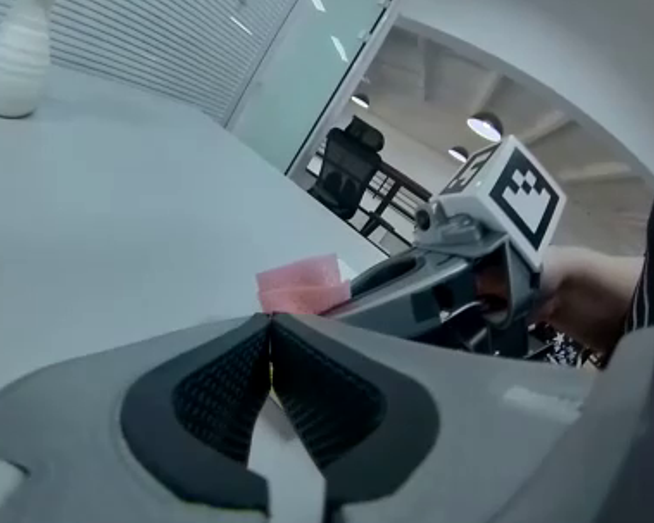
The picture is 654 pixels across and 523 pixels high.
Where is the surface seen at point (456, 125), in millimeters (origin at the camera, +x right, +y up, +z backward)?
(2325, 2186, -3951)

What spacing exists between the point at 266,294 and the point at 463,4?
269.3 cm

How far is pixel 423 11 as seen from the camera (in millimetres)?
1512

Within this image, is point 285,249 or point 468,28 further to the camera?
point 468,28

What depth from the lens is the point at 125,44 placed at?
1.397 feet

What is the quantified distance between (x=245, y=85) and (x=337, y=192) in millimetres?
1068

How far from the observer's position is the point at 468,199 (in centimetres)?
16.0

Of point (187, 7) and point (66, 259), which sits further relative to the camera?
point (187, 7)

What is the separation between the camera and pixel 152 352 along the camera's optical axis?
68 millimetres

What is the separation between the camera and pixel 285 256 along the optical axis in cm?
36.2

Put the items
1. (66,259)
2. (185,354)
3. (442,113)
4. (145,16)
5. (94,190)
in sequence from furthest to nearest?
(442,113) → (145,16) → (94,190) → (66,259) → (185,354)

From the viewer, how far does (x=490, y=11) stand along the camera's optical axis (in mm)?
1370

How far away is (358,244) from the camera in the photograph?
0.604m

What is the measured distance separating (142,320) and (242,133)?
6.325ft

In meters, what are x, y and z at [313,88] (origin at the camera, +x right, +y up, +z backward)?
(-0.066, 1.306, -1.702)

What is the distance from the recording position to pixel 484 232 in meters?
0.167

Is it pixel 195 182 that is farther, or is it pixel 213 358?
pixel 195 182

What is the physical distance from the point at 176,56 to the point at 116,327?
0.924m

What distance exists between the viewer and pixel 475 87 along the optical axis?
346.2cm

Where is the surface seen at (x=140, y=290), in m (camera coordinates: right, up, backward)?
(-0.142, -0.030, -0.176)

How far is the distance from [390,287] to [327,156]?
178.3cm

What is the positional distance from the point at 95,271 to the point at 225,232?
171mm

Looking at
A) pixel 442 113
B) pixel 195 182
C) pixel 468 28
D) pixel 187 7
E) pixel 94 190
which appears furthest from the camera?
pixel 442 113
